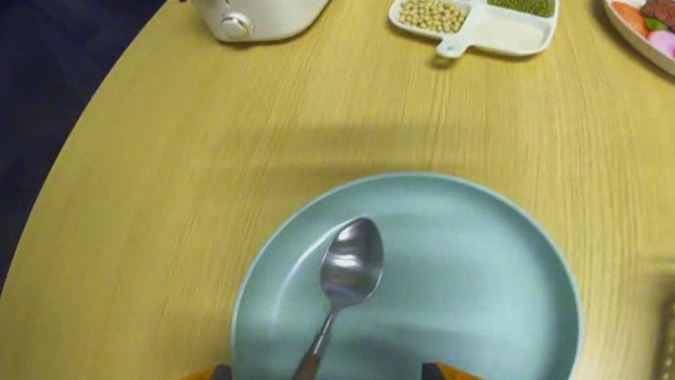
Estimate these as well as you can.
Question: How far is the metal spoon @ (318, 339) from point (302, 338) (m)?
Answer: 0.011 metres

